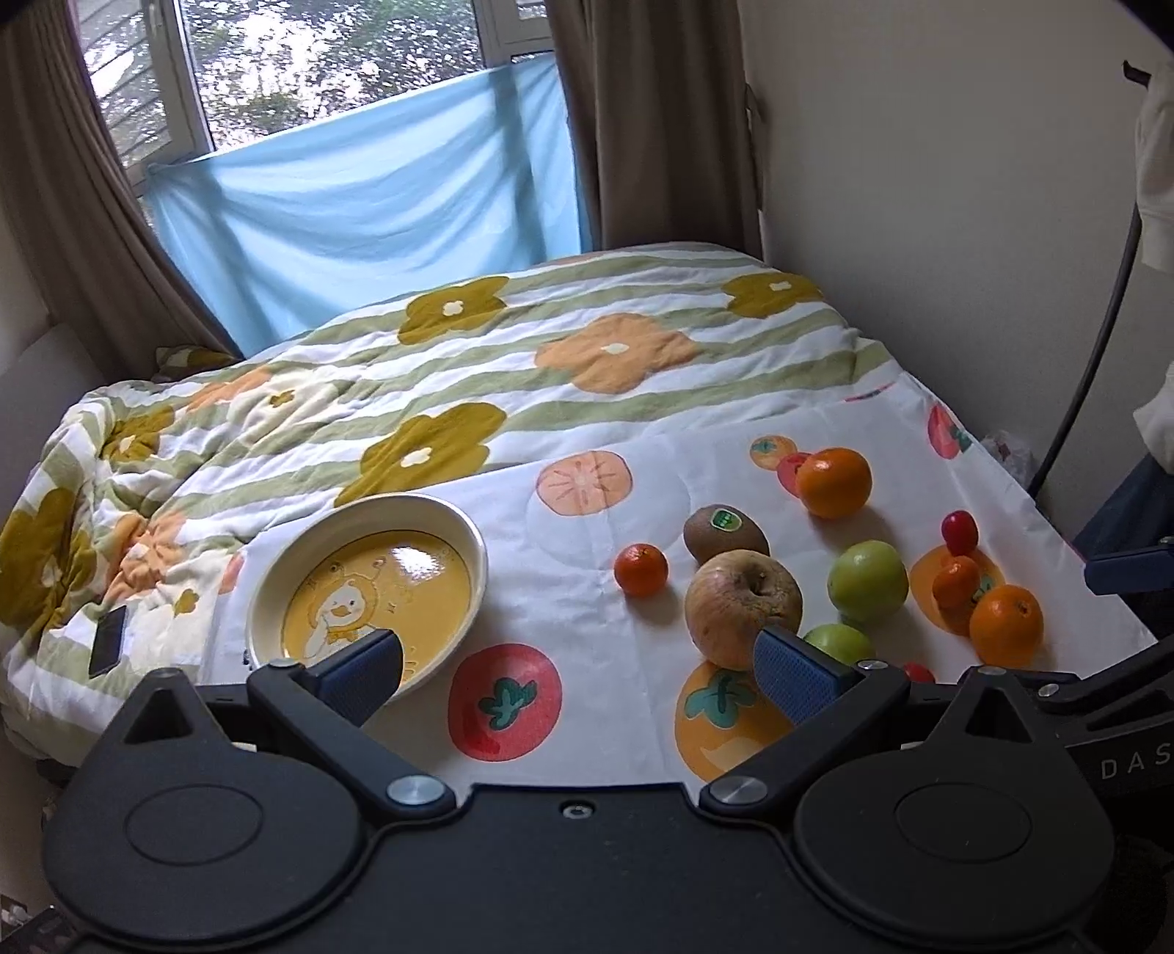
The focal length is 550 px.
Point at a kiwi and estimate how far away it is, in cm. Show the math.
Location: (719, 528)
Endpoints: (683, 536), (759, 528)
Size in the image = √((759 − 683)² + (536 − 528)²) = 76 px
Actual size ≈ 5.4 cm
Distance from the camera = focal length × actual size ÷ size in the image = 550 × 5.4 ÷ 76 = 39.1 cm
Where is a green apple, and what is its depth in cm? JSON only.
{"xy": [866, 581], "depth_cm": 31.2}
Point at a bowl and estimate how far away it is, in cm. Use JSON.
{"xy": [389, 511], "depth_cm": 44.4}
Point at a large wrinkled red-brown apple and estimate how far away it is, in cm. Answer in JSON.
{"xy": [743, 591], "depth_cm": 30.0}
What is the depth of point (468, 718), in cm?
32.9
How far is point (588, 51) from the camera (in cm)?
108.4
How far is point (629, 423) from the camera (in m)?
0.83
